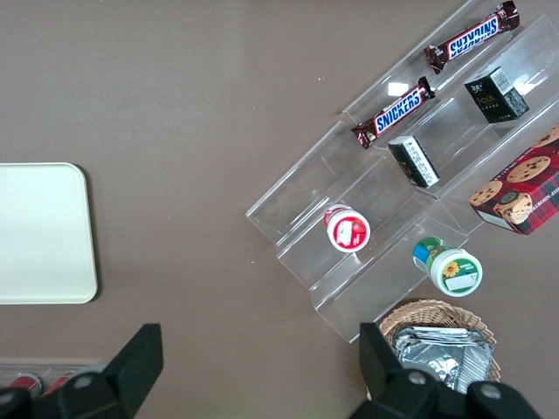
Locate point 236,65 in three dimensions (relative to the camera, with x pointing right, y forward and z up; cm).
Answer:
(-7.9, 56.3, 22.9)

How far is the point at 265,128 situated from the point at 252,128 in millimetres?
20

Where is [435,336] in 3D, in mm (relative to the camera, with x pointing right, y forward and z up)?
(247, 573, -213)

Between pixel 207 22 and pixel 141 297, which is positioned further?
pixel 141 297

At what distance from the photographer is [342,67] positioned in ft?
1.852

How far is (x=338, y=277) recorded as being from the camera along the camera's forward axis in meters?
0.554

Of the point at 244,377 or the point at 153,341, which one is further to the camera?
the point at 244,377

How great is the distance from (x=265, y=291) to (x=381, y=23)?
1.599 ft

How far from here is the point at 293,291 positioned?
2.050 feet

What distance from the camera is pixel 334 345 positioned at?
642 millimetres

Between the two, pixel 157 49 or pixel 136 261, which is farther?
pixel 136 261

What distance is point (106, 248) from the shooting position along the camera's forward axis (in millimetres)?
614

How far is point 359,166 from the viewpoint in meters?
0.590

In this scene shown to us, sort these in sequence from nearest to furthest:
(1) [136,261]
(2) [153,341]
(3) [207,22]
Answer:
(2) [153,341], (3) [207,22], (1) [136,261]

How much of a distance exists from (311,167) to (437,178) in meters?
0.214

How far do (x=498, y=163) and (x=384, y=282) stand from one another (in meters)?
0.263

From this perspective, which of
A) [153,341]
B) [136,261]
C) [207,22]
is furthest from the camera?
[136,261]

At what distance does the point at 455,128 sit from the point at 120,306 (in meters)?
0.661

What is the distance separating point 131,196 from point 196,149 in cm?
14.0

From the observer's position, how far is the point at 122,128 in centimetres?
58.1

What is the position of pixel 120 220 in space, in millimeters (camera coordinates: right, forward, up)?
(-287, 605, -24)

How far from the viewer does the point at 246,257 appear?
613mm

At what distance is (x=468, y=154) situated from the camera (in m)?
0.575
